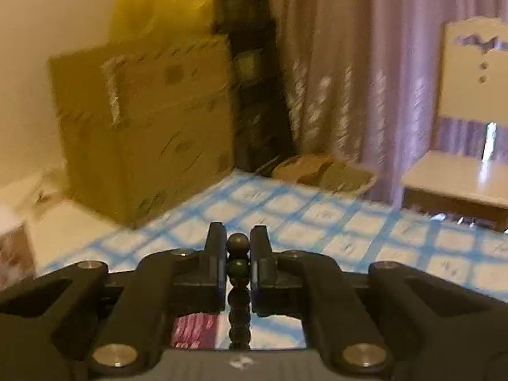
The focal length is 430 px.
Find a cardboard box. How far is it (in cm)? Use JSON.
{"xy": [145, 111], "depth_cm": 91.7}
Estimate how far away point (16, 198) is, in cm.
106.4
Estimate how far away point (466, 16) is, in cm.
143.5
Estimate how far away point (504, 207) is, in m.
1.07
